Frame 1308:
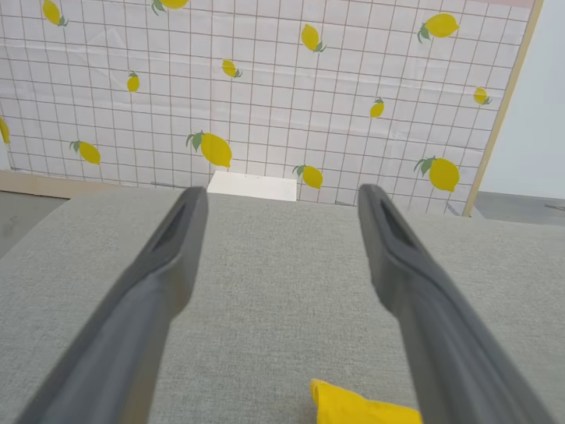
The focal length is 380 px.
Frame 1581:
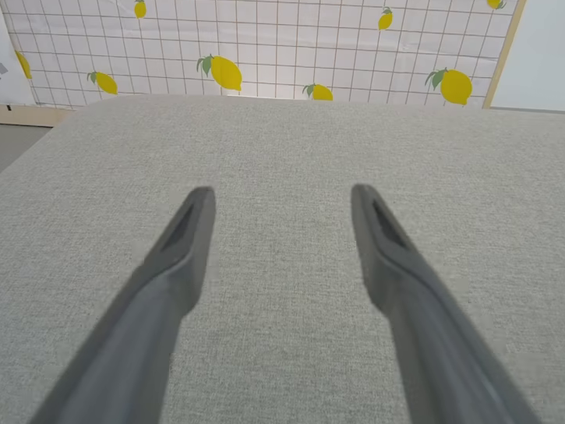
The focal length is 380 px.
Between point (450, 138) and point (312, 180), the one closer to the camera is point (312, 180).
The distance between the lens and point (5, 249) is 27.4 centimeters.
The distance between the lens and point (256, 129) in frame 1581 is 40.3 centimeters.
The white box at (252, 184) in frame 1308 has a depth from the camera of 95.5 centimeters.
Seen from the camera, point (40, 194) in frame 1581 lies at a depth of 32.4 centimeters.
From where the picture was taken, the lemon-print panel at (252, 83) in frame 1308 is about 87.1 centimeters away.
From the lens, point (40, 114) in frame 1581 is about 108.0 centimeters away.
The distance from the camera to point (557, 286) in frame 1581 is 25.2 centimeters.
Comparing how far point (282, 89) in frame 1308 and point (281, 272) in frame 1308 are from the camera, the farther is point (282, 89) in frame 1308.
